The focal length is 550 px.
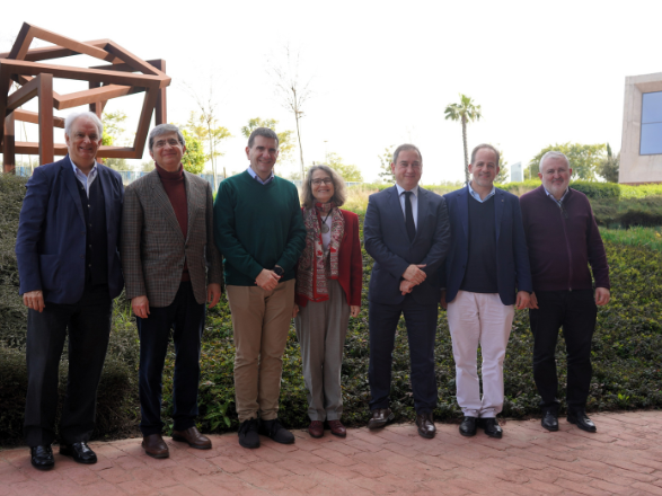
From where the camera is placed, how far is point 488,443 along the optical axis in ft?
13.7

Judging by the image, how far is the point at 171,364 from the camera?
5.57 m

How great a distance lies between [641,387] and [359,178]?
2320 inches

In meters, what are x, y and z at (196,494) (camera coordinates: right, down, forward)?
(-0.76, 1.40, 3.12)

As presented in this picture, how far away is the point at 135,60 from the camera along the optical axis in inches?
415

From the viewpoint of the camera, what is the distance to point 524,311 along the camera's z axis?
815cm

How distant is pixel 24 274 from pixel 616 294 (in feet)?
28.4

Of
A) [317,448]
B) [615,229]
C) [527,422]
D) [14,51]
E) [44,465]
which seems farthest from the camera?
[615,229]

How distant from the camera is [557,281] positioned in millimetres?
4482

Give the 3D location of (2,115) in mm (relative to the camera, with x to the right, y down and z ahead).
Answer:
(-5691, -2297, 9415)

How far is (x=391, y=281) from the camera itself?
4347 mm

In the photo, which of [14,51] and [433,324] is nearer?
[433,324]

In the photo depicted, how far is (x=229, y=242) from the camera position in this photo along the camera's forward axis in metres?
3.89

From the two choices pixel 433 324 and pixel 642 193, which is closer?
pixel 433 324

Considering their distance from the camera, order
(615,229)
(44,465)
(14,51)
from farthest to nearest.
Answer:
(615,229), (14,51), (44,465)

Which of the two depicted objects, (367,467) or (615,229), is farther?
(615,229)

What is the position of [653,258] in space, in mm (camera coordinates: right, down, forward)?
(6513, 217, 11342)

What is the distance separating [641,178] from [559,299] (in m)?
39.4

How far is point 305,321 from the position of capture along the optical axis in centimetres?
427

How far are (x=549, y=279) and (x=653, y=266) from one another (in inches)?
300

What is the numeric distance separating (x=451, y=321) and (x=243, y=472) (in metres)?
2.01

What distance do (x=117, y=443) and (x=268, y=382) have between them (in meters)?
1.15

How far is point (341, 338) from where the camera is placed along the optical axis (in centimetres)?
431
